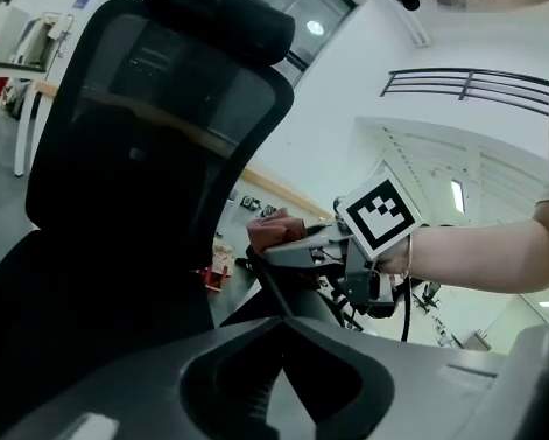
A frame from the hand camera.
- Is it the spot at pixel (139, 125) or the spot at pixel (428, 187) that's farther from the camera? Format: JSON
- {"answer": "spot at pixel (428, 187)"}
- How far away does the spot at pixel (385, 132) sit from the point where this was shot? Answer in meters. Format: JSON
- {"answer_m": 2.90}
- Compute the norm of the vector from the spot at pixel (317, 248) to the spot at pixel (139, 125). Answer in meters. Format: JSON
- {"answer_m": 0.39}
- Depth of the spot at pixel (339, 120) from the viewer? Answer in meters. Format: JSON
- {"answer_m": 2.64}
- Checking: how far is the spot at pixel (279, 153) from my camera right now? Answer in meters. Format: JSON
- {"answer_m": 2.70}
- Out of the spot at pixel (342, 126) and the spot at pixel (317, 248), which is closer in? Format: JSON
- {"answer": "spot at pixel (317, 248)"}
